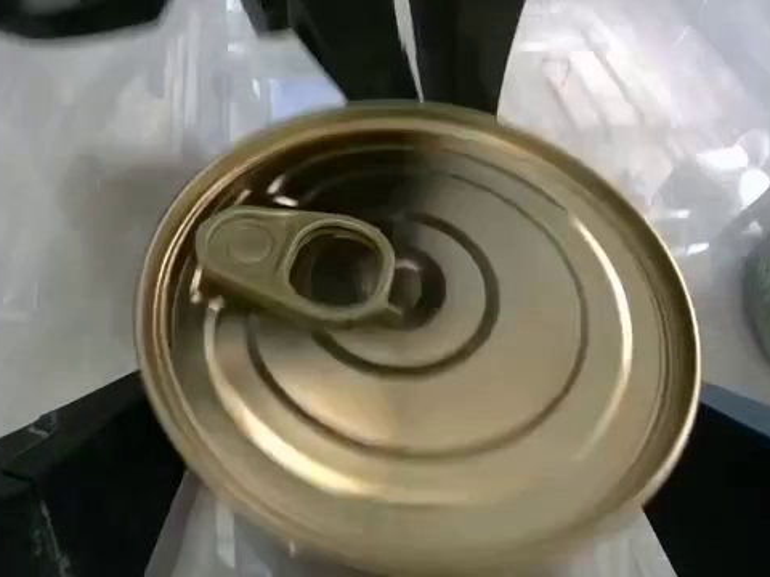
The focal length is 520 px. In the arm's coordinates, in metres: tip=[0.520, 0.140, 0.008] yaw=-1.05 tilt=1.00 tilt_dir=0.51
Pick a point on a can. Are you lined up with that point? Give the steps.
Can: at (411, 322)
Where the gripper would land if lowered straight down: (408, 375)
Gap right in the image ≈ -0.002 m
Gap up in the image ≈ -0.004 m
Image right, in the arm's axes = (cos(yaw), sin(yaw)) = (cos(-1.05), sin(-1.05)) = (0.498, -0.867)
Image up, in the arm's axes = (-sin(yaw), cos(yaw)) = (0.867, 0.498)
Move = gap right · image right + gap up · image up = -0.002 · (0.498, -0.867) + (-0.004) · (0.867, 0.498) = (-0.004, 0.000) m
New position = tip + move = (0.520, 0.140) + (-0.004, 0.000) = (0.516, 0.140) m
Distance to move = √((-0.004)² + 0.000²) = 0.004 m
Lined up (within 0.02 m)? 0.004 < 0.02, so yes
